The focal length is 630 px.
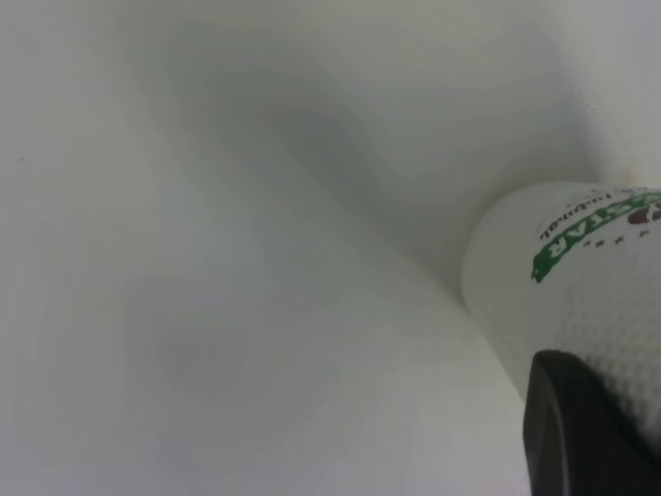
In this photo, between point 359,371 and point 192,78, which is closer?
point 192,78

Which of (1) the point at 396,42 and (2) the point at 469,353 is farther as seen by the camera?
(2) the point at 469,353

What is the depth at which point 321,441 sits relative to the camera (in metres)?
0.24

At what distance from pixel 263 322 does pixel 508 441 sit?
107 mm

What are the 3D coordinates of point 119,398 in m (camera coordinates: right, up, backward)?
(-0.081, -0.053, -0.238)

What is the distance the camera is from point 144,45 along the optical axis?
0.22m

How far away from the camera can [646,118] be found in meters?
0.23

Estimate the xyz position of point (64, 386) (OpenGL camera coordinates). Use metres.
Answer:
(-0.101, -0.049, -0.236)

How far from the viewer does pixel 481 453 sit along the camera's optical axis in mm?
250

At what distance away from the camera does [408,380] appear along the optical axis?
0.24m

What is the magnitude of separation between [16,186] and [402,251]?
0.14m

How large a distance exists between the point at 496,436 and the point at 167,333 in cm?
13.2

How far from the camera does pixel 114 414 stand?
0.24m

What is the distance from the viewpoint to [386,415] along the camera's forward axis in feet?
0.80

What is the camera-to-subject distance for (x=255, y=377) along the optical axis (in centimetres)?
23.9

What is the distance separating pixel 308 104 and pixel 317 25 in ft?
0.09

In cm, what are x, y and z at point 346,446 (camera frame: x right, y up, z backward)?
(0.3, -7.4, -24.6)

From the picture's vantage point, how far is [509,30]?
0.22m

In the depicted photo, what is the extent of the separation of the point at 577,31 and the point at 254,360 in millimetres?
166

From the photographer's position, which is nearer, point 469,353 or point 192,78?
point 192,78
